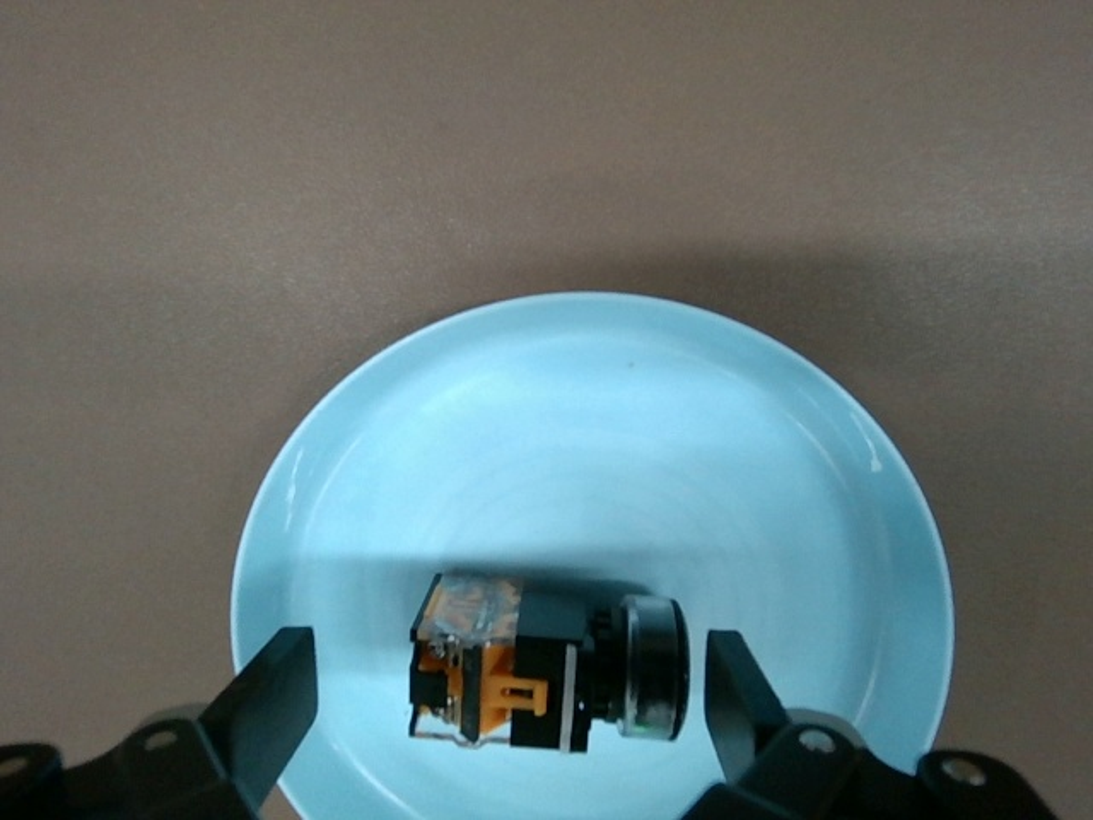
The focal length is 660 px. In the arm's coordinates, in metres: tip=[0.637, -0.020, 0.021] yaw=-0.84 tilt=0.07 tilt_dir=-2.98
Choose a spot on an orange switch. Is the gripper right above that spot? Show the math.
Orange switch: pixel (549, 663)
Going straight down, the gripper lands at: (510, 667)
Offset right in the image ≈ 0.010 m
Offset up in the image ≈ 0.006 m
Image right, in the arm's axes = (cos(yaw), sin(yaw)) = (cos(-0.84), sin(-0.84)) = (0.667, -0.745)
Image up, in the arm's axes = (-sin(yaw), cos(yaw)) = (0.745, 0.667)
Move = offset right × image right + offset up × image up = 0.010 × (0.667, -0.745) + 0.006 × (0.745, 0.667) = (0.011, -0.003) m
Target = tip + move = (0.637, -0.020) + (0.011, -0.003) = (0.648, -0.023) m
Distance to move = √(0.011² + (-0.003)²) = 0.011 m
Lined up (within 0.02 m)? 0.011 < 0.02, so yes
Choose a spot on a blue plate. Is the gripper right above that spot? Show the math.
Blue plate: pixel (596, 393)
Going straight down, the gripper lands at: (510, 667)
Offset right in the image ≈ 0.023 m
Offset up in the image ≈ 0.067 m
Image right, in the arm's axes = (cos(yaw), sin(yaw)) = (cos(-0.84), sin(-0.84)) = (0.667, -0.745)
Image up, in the arm's axes = (-sin(yaw), cos(yaw)) = (0.745, 0.667)
Move = offset right × image right + offset up × image up = 0.023 × (0.667, -0.745) + 0.067 × (0.745, 0.667) = (0.065, 0.028) m
Target = tip + move = (0.637, -0.020) + (0.065, 0.028) = (0.702, 0.008) m
Distance to move = √(0.065² + 0.028²) = 0.071 m
Lined up (within 0.02 m)? 0.071 ≥ 0.02, so no
